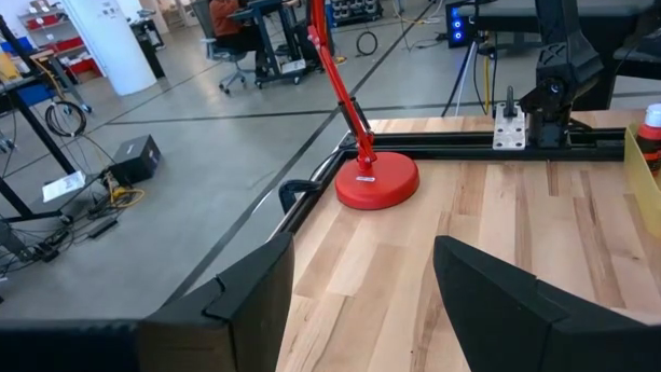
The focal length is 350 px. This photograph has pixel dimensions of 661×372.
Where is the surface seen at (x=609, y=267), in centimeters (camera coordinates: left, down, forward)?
(-31.3, 9.2, 38.5)

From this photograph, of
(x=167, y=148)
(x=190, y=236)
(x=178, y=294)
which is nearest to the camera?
(x=178, y=294)

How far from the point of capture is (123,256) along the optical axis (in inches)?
82.51

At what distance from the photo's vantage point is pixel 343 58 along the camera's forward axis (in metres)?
4.456

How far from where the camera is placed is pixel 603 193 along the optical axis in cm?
47.9

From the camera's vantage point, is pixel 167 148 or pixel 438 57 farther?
pixel 438 57

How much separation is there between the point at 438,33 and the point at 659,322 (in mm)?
4734

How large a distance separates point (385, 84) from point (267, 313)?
356.2 cm

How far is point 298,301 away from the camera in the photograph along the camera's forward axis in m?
0.450

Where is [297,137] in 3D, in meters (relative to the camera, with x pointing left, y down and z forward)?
(0.277, -0.401, 2.897)

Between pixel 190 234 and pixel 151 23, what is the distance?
4900 millimetres

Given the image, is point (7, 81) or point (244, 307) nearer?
point (244, 307)

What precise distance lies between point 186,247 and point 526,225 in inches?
76.42

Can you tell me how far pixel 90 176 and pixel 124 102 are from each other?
272.7cm

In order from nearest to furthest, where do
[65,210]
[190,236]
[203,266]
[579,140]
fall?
[579,140], [203,266], [190,236], [65,210]

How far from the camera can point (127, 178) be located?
2.883m

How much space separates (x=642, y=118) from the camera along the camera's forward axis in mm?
594

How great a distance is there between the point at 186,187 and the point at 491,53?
2253 millimetres

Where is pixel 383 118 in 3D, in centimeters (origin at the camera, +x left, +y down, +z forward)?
(-42.7, -55.0, 283.3)

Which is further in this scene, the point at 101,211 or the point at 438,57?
the point at 438,57

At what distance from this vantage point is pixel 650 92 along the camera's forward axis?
6.872 feet

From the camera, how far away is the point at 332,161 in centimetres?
69.3

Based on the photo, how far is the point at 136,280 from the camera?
1.889m
